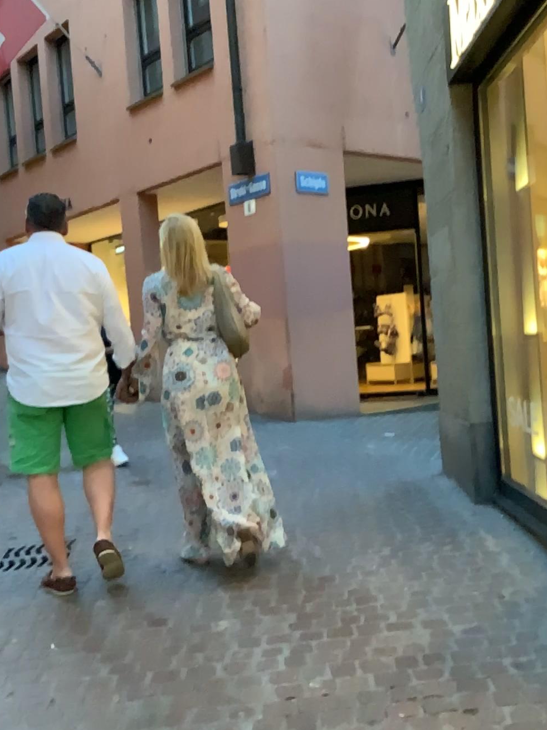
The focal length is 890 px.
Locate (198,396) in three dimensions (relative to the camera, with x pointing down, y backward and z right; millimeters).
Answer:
(146, -4154, -349)

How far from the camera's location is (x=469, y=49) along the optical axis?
4277mm

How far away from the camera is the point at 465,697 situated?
2712mm

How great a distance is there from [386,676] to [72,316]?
2.02 m

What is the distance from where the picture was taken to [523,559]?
400cm

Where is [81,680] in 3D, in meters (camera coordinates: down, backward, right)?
(1.09, -3.13, -0.67)

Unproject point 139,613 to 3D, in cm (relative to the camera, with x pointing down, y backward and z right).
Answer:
(103, -372, -55)

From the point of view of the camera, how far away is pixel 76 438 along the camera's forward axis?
4.10m

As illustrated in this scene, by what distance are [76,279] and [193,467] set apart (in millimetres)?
1000

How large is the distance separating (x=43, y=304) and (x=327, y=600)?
1.75 metres

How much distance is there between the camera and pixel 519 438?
4552mm

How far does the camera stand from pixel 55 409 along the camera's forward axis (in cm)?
403

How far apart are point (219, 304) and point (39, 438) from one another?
101 cm

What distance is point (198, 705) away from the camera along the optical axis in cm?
285

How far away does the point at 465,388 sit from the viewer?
493 centimetres

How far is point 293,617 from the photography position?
3.53 m
